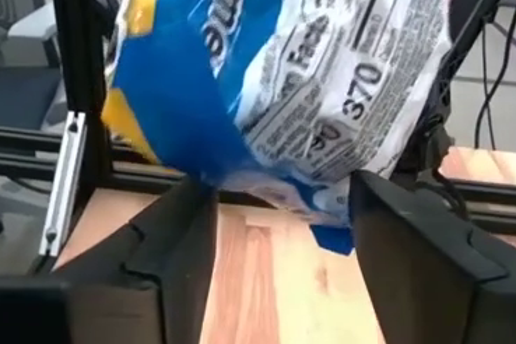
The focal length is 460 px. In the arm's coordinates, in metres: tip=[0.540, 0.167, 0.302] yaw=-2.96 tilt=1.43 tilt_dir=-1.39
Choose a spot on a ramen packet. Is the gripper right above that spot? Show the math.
Ramen packet: at (285, 39)
Where the gripper would land: (288, 187)
Error right in the picture: about -0.005 m
Error up in the picture: about 0.002 m
Picture right, in the arm's axes = (cos(yaw), sin(yaw)) = (cos(-2.96), sin(-2.96)) = (-0.984, -0.181)
Picture up, in the arm's axes = (-sin(yaw), cos(yaw)) = (0.181, -0.984)
Move = error right * picture right + error up * picture up = -0.005 * (-0.984, -0.181) + 0.002 * (0.181, -0.984) = (0.005, -0.001) m
Goal = tip + move = (0.540, 0.167) + (0.005, -0.001) = (0.545, 0.166) m
Length of the move = sqrt(0.005^2 + (-0.001)^2) = 0.005 m
Lined up (within 0.02 m)? 0.005 < 0.02, so yes
